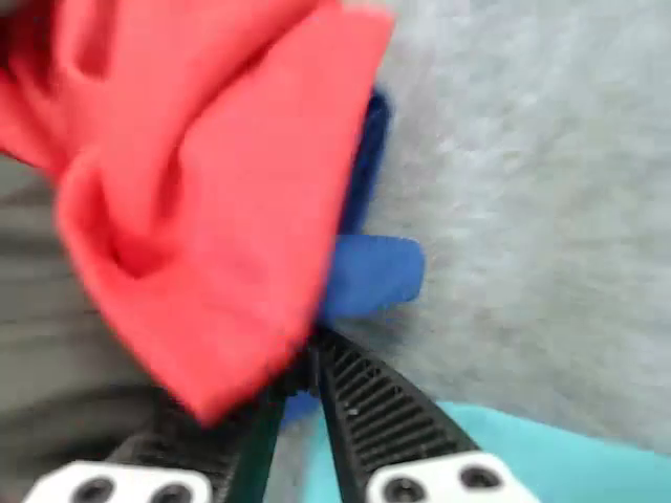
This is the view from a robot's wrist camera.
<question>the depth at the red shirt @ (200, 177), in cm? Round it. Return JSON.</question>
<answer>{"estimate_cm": 10}</answer>
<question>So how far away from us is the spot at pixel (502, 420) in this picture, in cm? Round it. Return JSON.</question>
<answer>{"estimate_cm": 17}</answer>
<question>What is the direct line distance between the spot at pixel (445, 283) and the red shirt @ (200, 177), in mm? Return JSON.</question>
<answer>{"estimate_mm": 102}</answer>
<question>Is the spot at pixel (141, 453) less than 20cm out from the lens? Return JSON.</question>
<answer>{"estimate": true}</answer>
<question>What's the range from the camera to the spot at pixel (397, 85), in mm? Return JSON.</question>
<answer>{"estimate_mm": 171}</answer>
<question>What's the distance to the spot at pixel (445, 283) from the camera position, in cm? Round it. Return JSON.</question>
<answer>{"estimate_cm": 17}</answer>
